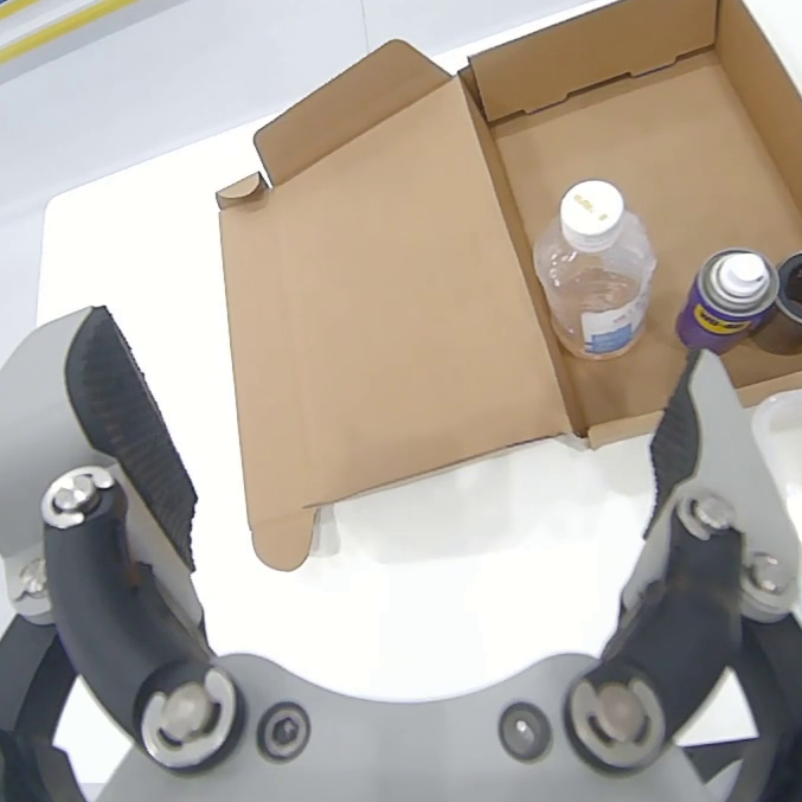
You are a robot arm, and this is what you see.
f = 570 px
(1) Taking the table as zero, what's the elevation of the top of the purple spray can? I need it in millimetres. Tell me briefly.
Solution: Its top is 112 mm up.
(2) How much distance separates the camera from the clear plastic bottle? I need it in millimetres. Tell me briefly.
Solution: About 300 mm.
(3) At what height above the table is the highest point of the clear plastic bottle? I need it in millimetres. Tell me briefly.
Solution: It reaches 185 mm.
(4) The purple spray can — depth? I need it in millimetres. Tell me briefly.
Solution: Its depth is about 321 mm.
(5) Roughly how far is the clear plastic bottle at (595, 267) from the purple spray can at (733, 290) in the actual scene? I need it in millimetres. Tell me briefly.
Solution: Close to 90 mm.
